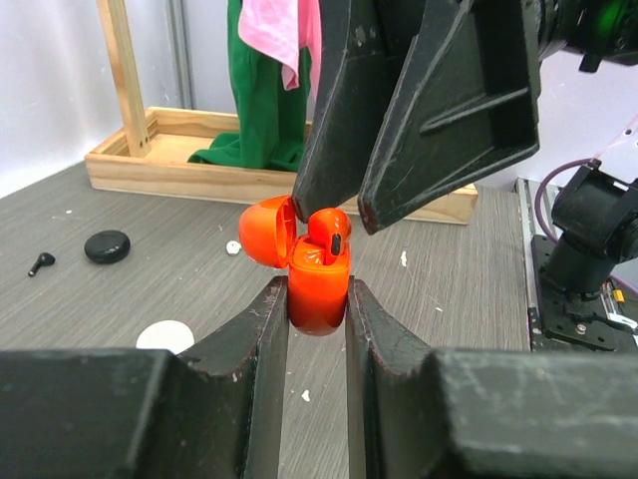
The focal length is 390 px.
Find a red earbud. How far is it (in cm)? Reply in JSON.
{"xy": [329, 232], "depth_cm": 12.5}
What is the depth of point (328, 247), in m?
0.125
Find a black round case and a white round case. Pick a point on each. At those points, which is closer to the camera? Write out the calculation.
Black round case: pixel (107, 245), depth ~ 44.8 cm
White round case: pixel (164, 335), depth ~ 35.6 cm
Compare the depths: 35.6 < 44.8
Closer to the camera: white round case
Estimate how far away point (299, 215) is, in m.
0.146
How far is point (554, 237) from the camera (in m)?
0.548
